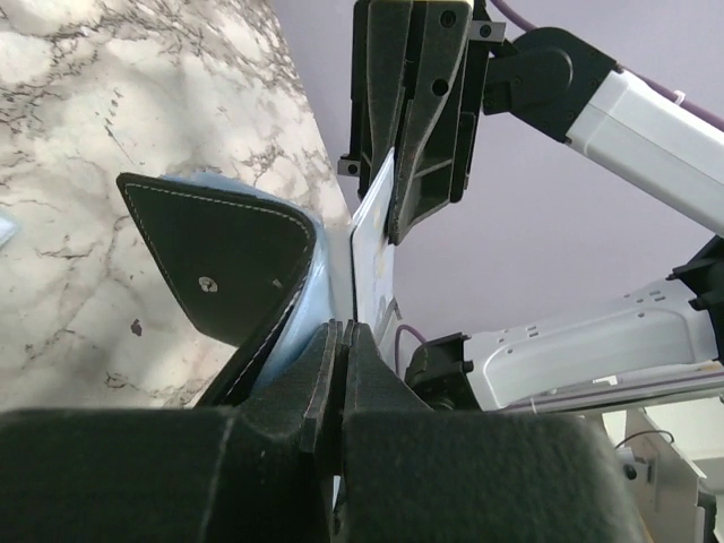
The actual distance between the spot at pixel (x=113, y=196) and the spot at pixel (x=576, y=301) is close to 650 millimeters.
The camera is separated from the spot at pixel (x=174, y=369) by 272 millimeters.
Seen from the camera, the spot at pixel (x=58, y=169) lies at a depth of 230 millimeters.
